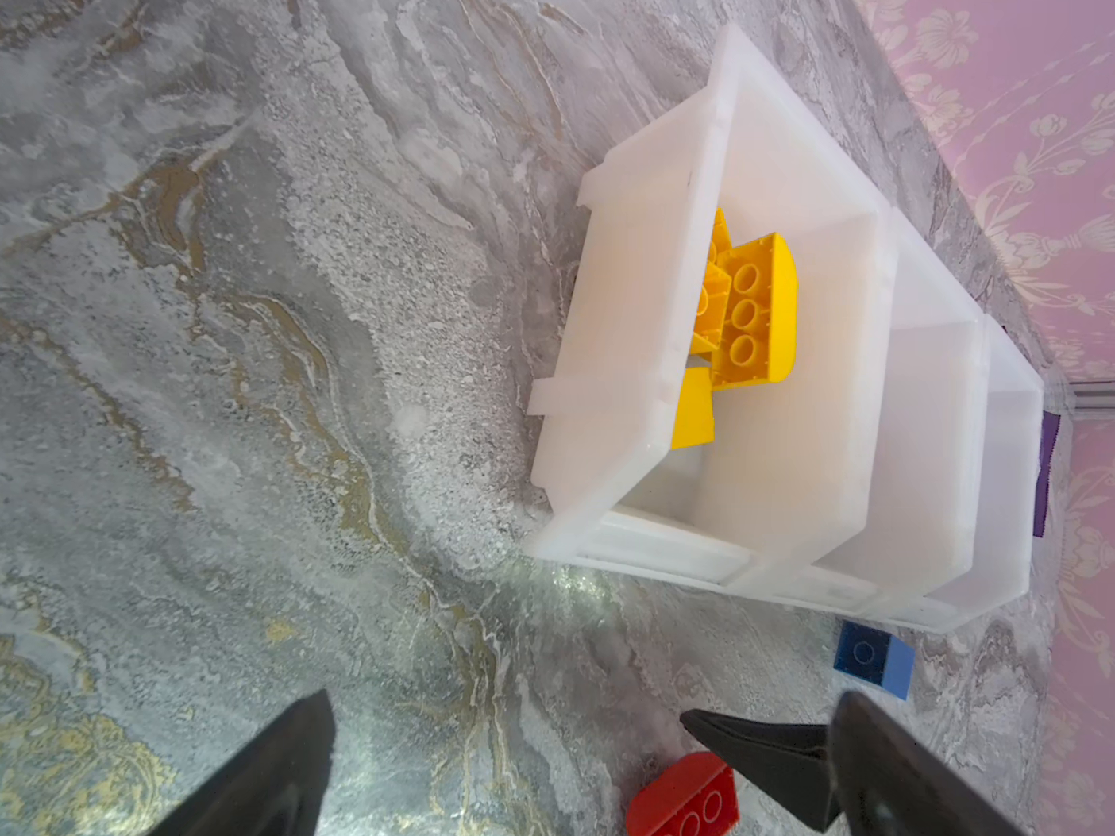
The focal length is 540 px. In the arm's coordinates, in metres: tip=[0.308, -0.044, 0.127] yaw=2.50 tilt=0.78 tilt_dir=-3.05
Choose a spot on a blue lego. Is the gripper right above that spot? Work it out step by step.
Blue lego: at (874, 666)
Where the gripper would land: (378, 580)
Gap right in the image ~ 0.305 m
Gap up in the image ~ -0.096 m
Image right, in the arm's axes = (cos(yaw), sin(yaw)) = (cos(2.50), sin(2.50)) = (-0.801, 0.598)
Image up, in the arm's axes = (-sin(yaw), cos(yaw)) = (-0.598, -0.801)
Move = gap right * image right + gap up * image up = 0.305 * (-0.801, 0.598) + (-0.096) * (-0.598, -0.801) = (-0.187, 0.259) m
Goal = tip + move = (0.308, -0.044) + (-0.187, 0.259) = (0.121, 0.215) m
Length of the move = sqrt((-0.187)**2 + 0.259**2) = 0.319 m
Lined up (within 0.02 m)? 0.319 >= 0.02, so no
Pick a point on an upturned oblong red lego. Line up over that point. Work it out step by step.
Upturned oblong red lego: at (684, 823)
Where the gripper would land: (378, 580)
Gap right in the image ~ 0.129 m
Gap up in the image ~ -0.119 m
Image right, in the arm's axes = (cos(yaw), sin(yaw)) = (cos(2.50), sin(2.50)) = (-0.801, 0.598)
Image up, in the arm's axes = (-sin(yaw), cos(yaw)) = (-0.598, -0.801)
Move = gap right * image right + gap up * image up = 0.129 * (-0.801, 0.598) + (-0.119) * (-0.598, -0.801) = (-0.032, 0.172) m
Goal = tip + move = (0.308, -0.044) + (-0.032, 0.172) = (0.276, 0.128) m
Length of the move = sqrt((-0.032)**2 + 0.172**2) = 0.175 m
Lined up already (within 0.02 m)? 0.175 >= 0.02, so no
